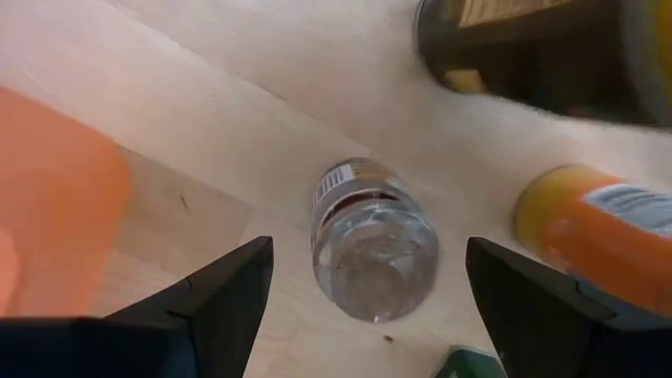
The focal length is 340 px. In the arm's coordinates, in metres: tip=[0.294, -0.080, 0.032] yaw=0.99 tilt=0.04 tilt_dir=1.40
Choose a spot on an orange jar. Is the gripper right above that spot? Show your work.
Orange jar: at (599, 236)
Going straight down, the gripper lands at: (371, 248)
Offset right in the picture ≈ 0.080 m
Offset up in the picture ≈ 0.001 m
Picture right, in the arm's axes = (cos(yaw), sin(yaw)) = (cos(0.99), sin(0.99)) = (0.549, 0.836)
Picture up, in the arm's axes = (-sin(yaw), cos(yaw)) = (-0.836, 0.549)
Move = offset right × picture right + offset up × picture up = 0.080 × (0.549, 0.836) + 0.001 × (-0.836, 0.549) = (0.043, 0.067) m
New position = tip + move = (0.294, -0.080) + (0.043, 0.067) = (0.337, -0.013) m
Distance to move = √(0.043² + 0.067²) = 0.080 m
Lined up (within 0.02 m)? 0.080 ≥ 0.02, so no
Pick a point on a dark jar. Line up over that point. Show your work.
Dark jar: at (525, 53)
Going straight down, the gripper lands at: (371, 248)
Offset right in the picture ≈ 0.027 m
Offset up in the picture ≈ 0.057 m
Picture right, in the arm's axes = (cos(yaw), sin(yaw)) = (cos(0.99), sin(0.99)) = (0.549, 0.836)
Picture up, in the arm's axes = (-sin(yaw), cos(yaw)) = (-0.836, 0.549)
Move = offset right × picture right + offset up × picture up = 0.027 × (0.549, 0.836) + 0.057 × (-0.836, 0.549) = (-0.033, 0.054) m
New position = tip + move = (0.294, -0.080) + (-0.033, 0.054) = (0.261, -0.026) m
Distance to move = √((-0.033)² + 0.054²) = 0.063 m
Lined up to begin with (within 0.02 m)? 0.063 ≥ 0.02, so no
